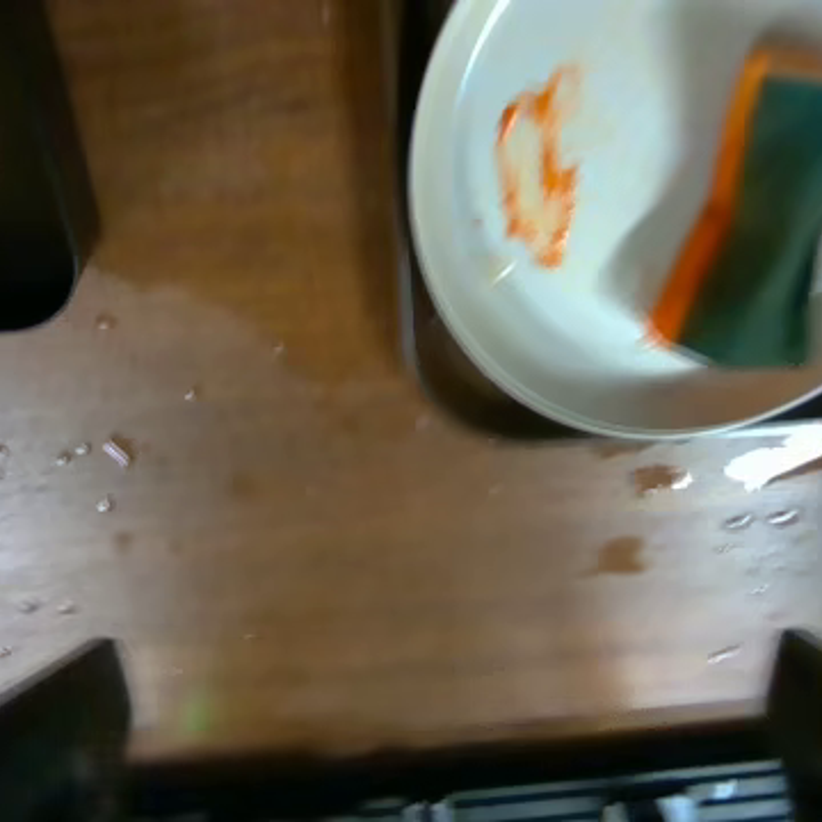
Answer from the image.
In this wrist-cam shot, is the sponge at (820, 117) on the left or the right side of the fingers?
Relative to the end effector, the sponge at (820, 117) falls on the right.

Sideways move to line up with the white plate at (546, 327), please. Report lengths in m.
For the fingers to line up with the white plate at (546, 327), the hand should shift 0.034 m right.

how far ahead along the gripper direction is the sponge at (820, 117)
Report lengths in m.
The approach depth from the fingertips to the sponge at (820, 117) is about 0.155 m.

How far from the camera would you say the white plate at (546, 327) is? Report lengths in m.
From where the picture was taken, the white plate at (546, 327) is about 0.270 m away.

